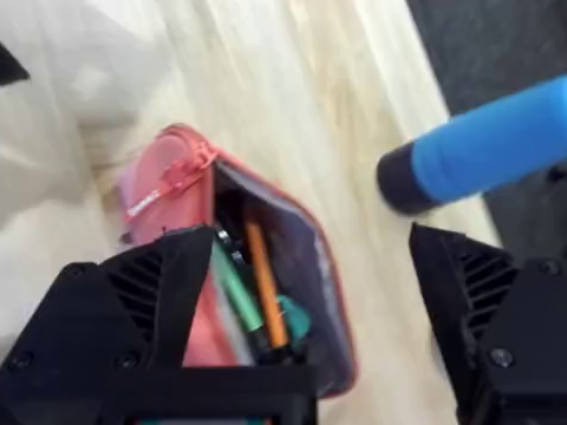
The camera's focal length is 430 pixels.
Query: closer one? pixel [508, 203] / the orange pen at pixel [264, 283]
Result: The orange pen at pixel [264, 283]
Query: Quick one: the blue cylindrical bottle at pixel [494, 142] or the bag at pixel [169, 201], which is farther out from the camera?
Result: The blue cylindrical bottle
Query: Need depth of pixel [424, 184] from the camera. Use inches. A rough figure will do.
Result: Approximately 15 in
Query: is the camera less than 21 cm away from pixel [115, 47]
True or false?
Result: False
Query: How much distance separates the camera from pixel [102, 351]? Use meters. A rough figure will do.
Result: Approximately 0.11 m
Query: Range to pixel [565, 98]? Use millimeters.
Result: Approximately 285 mm
